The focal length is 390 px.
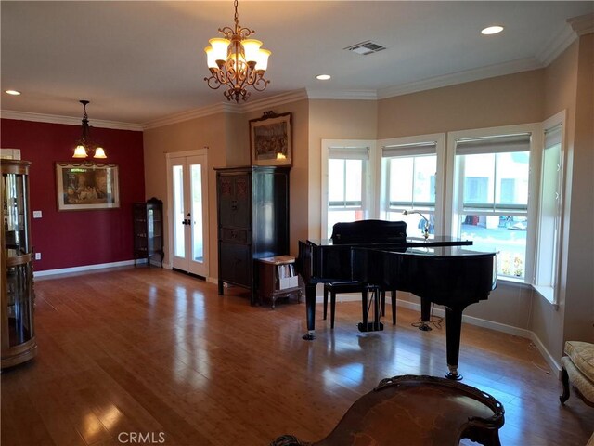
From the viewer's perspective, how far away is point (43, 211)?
6488 millimetres

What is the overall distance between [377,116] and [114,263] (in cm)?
544

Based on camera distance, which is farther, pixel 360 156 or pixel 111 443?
pixel 360 156

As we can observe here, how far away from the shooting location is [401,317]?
179 inches

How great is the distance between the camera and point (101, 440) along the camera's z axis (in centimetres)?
232

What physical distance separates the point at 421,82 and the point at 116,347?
13.9ft

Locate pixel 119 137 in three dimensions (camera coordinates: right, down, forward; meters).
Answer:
(-3.28, -1.58, 7.25)

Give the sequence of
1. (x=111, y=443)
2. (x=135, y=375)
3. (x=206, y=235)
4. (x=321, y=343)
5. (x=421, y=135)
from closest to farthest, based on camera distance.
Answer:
(x=111, y=443), (x=135, y=375), (x=321, y=343), (x=421, y=135), (x=206, y=235)

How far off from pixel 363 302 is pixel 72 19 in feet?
11.3

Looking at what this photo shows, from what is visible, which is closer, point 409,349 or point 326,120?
point 409,349

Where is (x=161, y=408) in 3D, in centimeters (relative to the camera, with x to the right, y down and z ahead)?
(-91, 125, 265)

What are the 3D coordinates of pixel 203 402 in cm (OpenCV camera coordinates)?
(-65, 125, 273)

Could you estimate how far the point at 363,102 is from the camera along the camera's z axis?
16.4ft

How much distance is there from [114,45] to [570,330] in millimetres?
4349

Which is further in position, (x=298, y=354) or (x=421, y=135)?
(x=421, y=135)

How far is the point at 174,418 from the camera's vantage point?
8.33 feet

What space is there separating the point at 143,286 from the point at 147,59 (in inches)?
137

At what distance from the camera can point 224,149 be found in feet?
18.9

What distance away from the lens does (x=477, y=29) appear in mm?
3018

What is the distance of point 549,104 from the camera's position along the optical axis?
356cm

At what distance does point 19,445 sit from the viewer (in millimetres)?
2273

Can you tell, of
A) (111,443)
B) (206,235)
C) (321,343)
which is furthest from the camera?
(206,235)

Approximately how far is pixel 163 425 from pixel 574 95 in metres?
3.74
